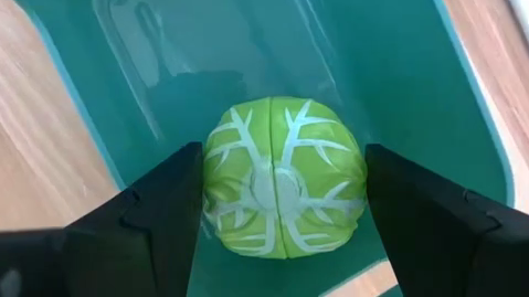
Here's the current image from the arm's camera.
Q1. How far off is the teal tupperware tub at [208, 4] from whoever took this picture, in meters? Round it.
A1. 0.14 meters

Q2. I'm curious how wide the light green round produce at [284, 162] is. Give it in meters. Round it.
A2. 0.04 meters

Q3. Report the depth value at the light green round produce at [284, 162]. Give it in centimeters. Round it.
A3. 9 centimeters

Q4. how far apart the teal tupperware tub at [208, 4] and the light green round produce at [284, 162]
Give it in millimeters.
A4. 80 millimeters

